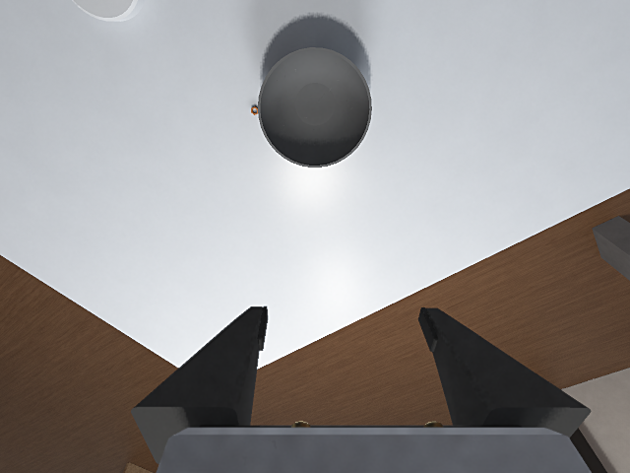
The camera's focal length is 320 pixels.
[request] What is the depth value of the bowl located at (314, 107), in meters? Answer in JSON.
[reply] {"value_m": 0.424}
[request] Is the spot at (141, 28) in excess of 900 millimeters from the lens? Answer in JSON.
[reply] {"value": false}
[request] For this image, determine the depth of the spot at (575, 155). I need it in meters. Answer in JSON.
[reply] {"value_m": 0.461}
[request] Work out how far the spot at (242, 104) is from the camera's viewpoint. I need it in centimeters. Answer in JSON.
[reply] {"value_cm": 42.6}
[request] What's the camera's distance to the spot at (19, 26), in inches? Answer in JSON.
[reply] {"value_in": 15.0}
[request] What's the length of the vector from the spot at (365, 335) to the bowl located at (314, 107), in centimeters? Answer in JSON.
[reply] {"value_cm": 153.5}
